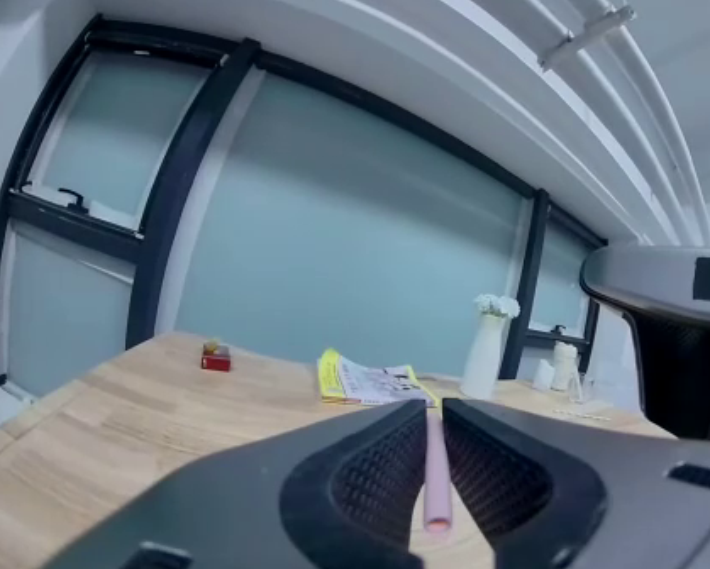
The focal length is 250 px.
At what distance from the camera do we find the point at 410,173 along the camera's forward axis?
1.06 meters

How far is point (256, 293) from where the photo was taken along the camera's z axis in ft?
3.16

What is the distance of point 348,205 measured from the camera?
1012 mm

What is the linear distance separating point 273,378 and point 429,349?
0.80 meters

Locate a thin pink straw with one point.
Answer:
[434, 476]

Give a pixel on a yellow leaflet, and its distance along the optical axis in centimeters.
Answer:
(365,378), 60.1 centimeters

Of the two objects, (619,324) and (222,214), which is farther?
(619,324)

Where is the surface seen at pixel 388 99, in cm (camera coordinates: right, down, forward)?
(10.7, -80.1, 94.5)

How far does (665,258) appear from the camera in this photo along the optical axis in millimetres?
56

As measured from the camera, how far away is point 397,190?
3.462 feet

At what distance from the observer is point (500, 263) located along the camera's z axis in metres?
1.20

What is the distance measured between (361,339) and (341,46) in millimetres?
1133

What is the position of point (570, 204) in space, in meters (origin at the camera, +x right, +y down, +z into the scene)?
(1.300, -0.500, 1.158)

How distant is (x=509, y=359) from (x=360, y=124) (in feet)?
4.48

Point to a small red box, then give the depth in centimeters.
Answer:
[214,361], 48.4 centimeters

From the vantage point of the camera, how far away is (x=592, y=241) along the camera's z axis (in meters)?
1.31

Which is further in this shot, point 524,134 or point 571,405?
point 524,134

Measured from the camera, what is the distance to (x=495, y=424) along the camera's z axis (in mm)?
74

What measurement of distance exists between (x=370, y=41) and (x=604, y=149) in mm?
1290

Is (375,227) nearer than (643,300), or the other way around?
(643,300)
